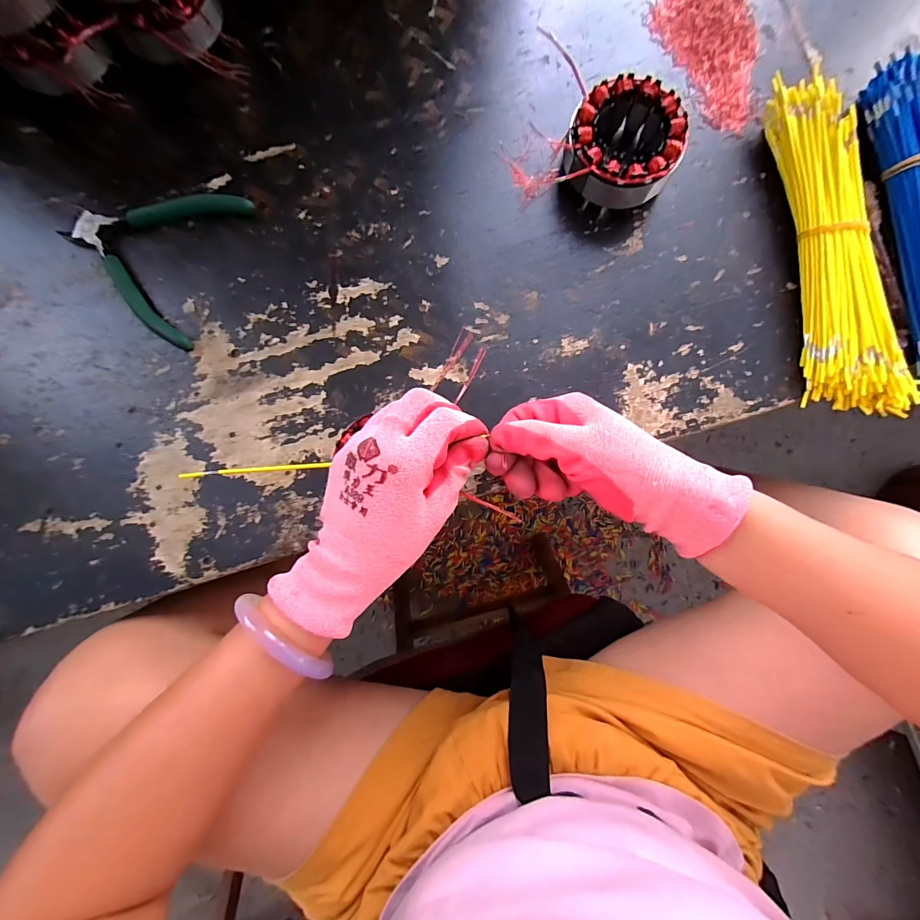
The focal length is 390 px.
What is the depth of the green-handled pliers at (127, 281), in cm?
31.6
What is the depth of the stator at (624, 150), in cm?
31.0
